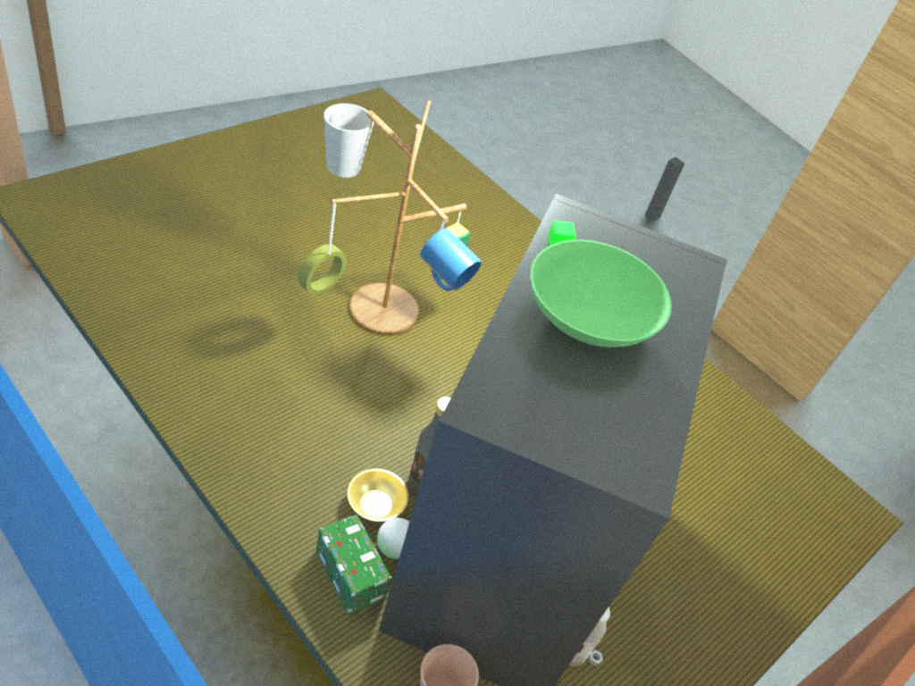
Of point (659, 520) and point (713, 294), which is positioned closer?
point (659, 520)

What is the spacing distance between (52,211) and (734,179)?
290.1 cm

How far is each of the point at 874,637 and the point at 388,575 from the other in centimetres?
95.5

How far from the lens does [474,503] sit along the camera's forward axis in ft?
3.412

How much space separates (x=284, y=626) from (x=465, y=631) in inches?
36.02

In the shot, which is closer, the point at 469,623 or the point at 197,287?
the point at 469,623

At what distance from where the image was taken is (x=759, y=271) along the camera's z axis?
2819 millimetres

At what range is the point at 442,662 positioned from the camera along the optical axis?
4.223 feet

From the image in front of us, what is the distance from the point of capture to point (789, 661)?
2.217 metres

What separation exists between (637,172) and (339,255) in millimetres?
2392

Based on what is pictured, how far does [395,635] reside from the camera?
133.4 centimetres

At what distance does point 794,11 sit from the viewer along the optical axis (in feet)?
13.011

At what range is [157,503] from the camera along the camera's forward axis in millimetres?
2178

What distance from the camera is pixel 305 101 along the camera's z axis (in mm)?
3563

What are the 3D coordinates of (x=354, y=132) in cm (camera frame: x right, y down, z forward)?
(-18.4, -37.6, 153.3)

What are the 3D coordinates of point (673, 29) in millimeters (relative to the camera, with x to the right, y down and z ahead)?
(1151, -1675, 4576)

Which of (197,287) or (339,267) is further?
(197,287)
